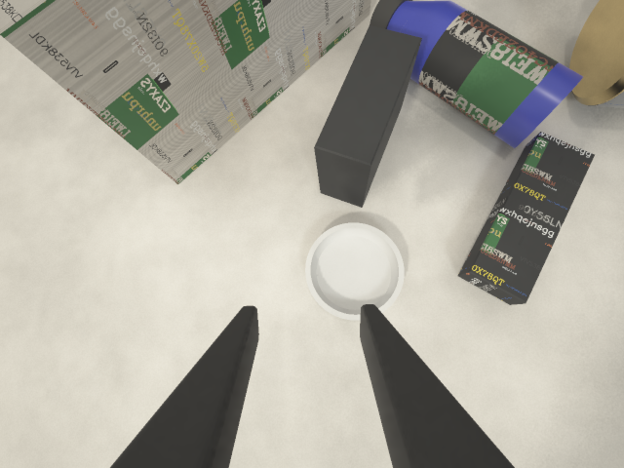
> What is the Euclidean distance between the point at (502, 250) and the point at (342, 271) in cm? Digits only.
9
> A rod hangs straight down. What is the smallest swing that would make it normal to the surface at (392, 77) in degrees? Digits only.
0
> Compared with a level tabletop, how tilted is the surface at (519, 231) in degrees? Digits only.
0
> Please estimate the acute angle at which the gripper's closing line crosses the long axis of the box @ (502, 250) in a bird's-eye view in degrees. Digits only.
57
